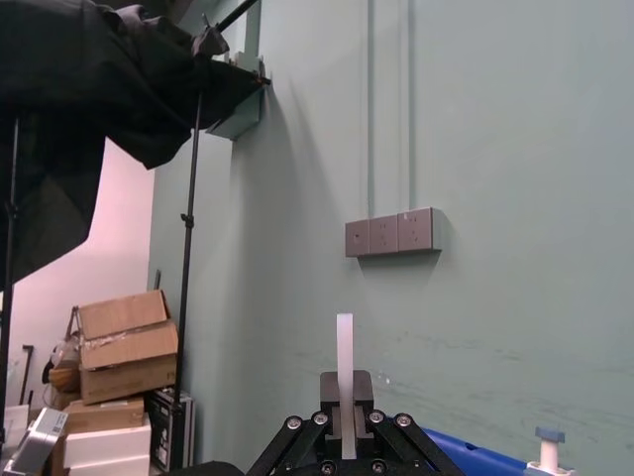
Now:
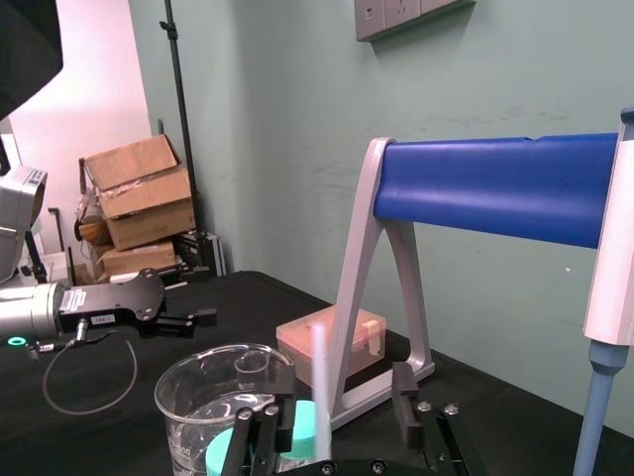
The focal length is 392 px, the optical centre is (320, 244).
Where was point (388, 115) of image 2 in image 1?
[369, 321]
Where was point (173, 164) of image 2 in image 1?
[163, 318]
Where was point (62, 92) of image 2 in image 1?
hidden
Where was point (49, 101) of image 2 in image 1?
hidden
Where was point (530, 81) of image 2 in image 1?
[486, 322]
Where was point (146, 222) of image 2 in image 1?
[122, 375]
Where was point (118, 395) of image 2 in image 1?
out of view
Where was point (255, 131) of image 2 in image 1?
[247, 304]
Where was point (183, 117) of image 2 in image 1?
[184, 291]
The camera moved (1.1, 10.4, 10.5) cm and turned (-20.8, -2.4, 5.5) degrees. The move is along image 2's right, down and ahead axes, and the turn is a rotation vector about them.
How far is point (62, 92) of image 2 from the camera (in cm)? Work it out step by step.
In image 1: hidden, so can't triangulate
Depth by eye: about 220.4 cm
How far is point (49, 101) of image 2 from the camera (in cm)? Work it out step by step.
In image 1: hidden, so can't triangulate
Depth by eye: about 218.6 cm
